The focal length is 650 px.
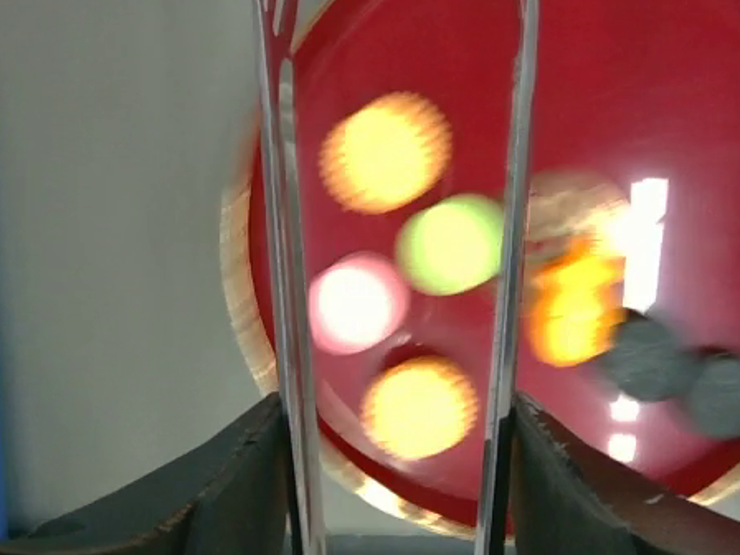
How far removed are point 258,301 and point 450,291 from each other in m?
0.095

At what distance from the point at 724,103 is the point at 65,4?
12.44 inches

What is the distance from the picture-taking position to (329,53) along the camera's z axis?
31.0cm

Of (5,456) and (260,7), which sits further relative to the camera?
(5,456)

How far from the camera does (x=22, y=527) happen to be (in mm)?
364

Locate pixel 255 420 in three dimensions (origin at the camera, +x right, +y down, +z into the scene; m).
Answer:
(-0.022, 0.028, 0.124)

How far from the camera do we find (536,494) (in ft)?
0.362

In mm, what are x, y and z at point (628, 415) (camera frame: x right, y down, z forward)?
(136, 72, 329)

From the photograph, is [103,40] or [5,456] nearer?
[103,40]

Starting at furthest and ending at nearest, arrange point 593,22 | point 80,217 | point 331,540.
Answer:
point 331,540
point 80,217
point 593,22

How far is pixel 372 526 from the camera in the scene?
0.352 m

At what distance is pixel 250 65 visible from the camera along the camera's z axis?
31.8 cm

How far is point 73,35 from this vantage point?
0.321 metres

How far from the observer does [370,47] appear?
31.1 cm

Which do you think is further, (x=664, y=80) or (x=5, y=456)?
(x=5, y=456)

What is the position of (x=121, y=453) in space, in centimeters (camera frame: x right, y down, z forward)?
(-13.7, 9.7, 35.4)

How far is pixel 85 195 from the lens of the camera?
1.091 ft

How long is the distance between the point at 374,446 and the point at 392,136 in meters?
0.159

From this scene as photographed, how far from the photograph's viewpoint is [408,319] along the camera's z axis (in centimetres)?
32.9

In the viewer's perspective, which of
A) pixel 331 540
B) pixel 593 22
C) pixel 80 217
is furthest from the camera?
pixel 331 540

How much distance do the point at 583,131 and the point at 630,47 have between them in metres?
0.043

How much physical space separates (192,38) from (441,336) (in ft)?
0.618

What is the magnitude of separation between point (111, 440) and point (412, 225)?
20.2 cm
